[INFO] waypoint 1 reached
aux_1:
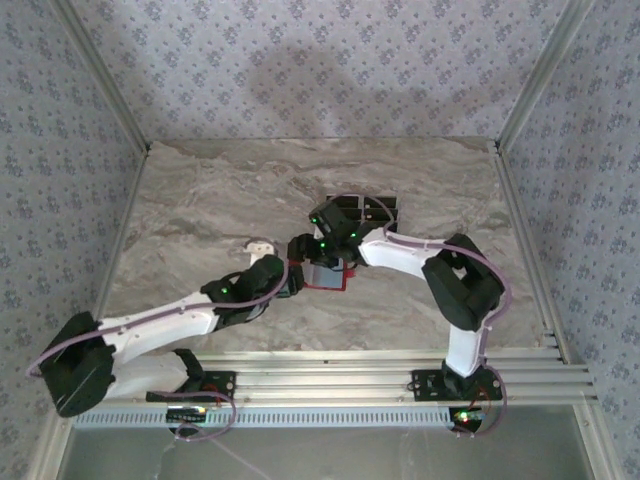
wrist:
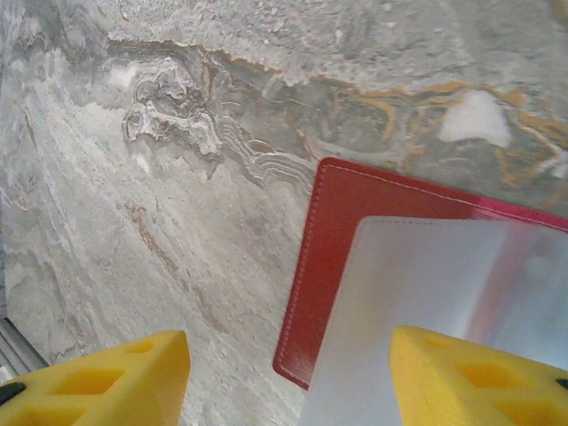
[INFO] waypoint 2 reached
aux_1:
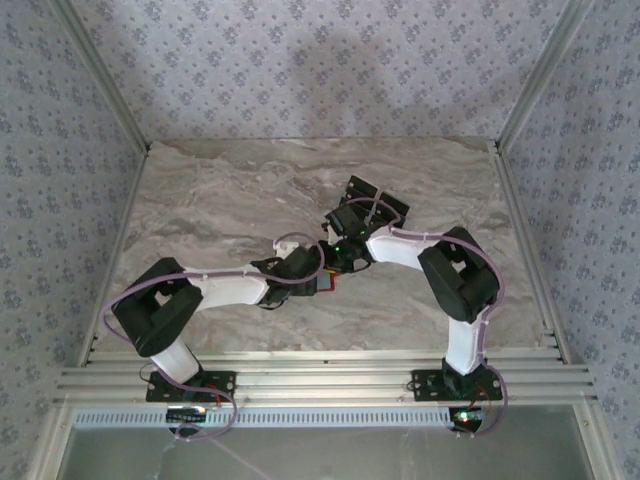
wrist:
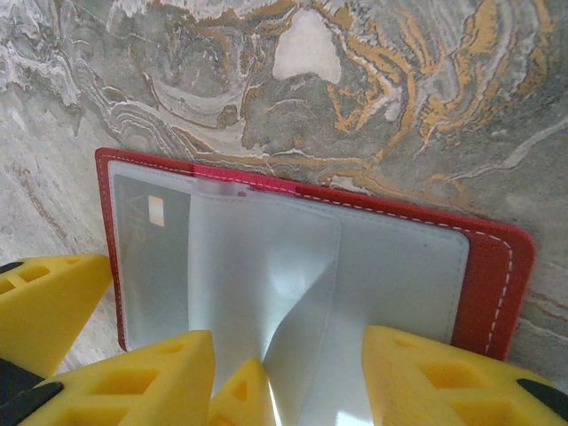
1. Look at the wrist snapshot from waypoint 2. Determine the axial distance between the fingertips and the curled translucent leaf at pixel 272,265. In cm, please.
2.3 cm
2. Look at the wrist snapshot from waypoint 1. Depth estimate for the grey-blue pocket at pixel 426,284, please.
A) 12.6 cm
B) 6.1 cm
A
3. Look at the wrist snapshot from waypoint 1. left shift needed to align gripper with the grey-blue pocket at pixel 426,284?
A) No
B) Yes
A
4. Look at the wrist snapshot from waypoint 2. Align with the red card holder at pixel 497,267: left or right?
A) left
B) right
B
